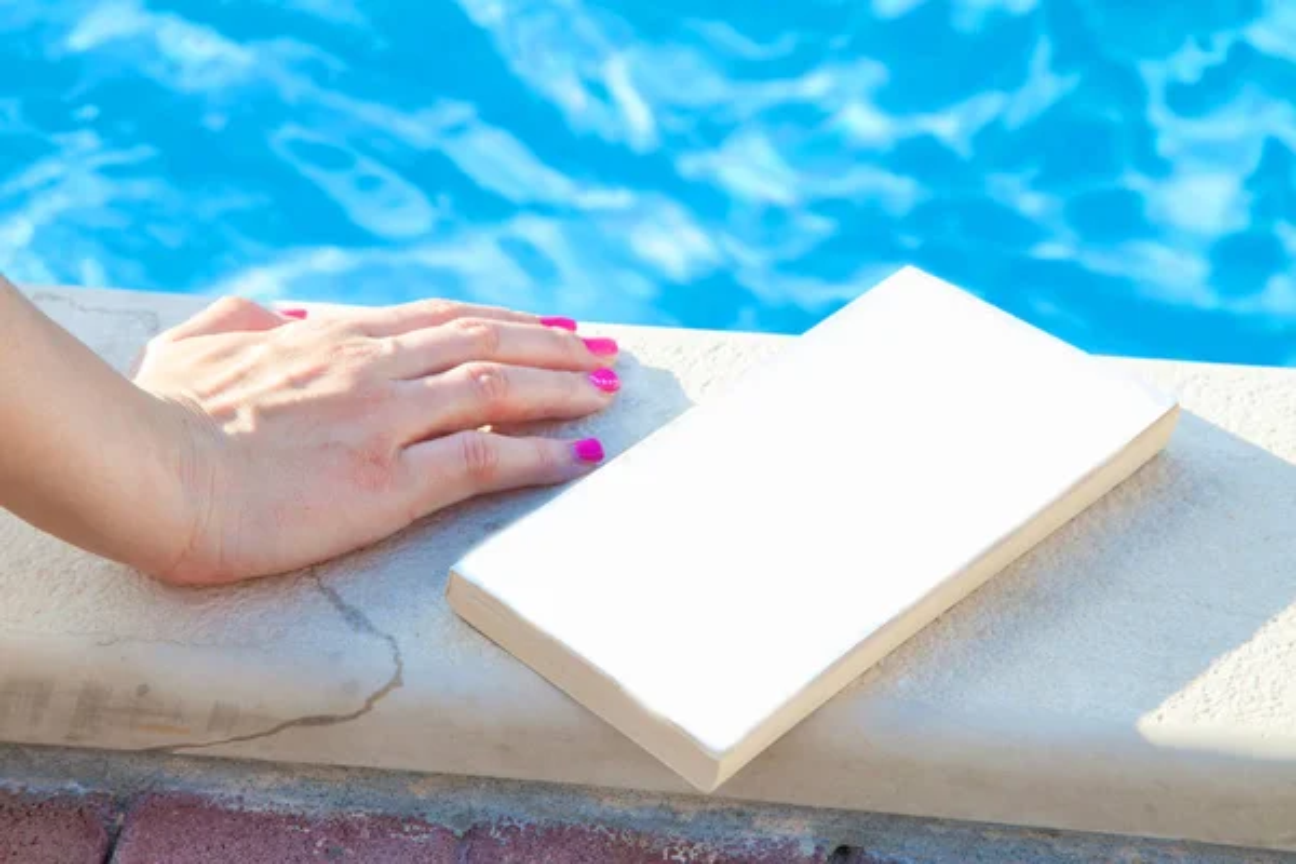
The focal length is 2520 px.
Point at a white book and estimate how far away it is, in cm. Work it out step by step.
Location: (804, 521)
Edges: (532, 664), (1109, 366)
Apparent size = √((1109 - 532)² + (664 - 366)²) = 649 px
True size ≈ 18.5 cm
Distance = focal length · true size / apparent size = 2520 · 18.5 / 649 = 71.8 cm
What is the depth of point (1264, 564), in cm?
73.9
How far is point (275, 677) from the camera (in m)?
0.701
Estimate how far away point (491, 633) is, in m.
0.710
